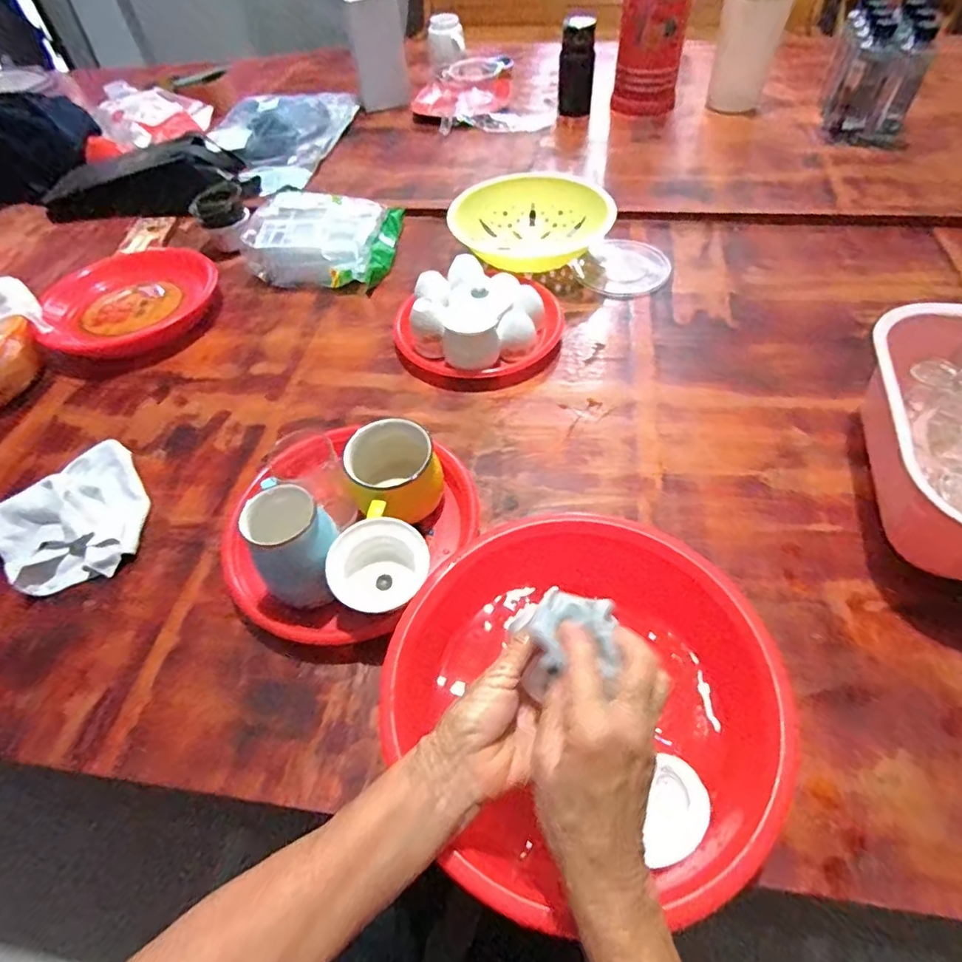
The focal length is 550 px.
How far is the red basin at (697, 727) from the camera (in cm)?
42.3
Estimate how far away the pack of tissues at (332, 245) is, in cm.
89.2
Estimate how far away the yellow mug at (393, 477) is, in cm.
58.2
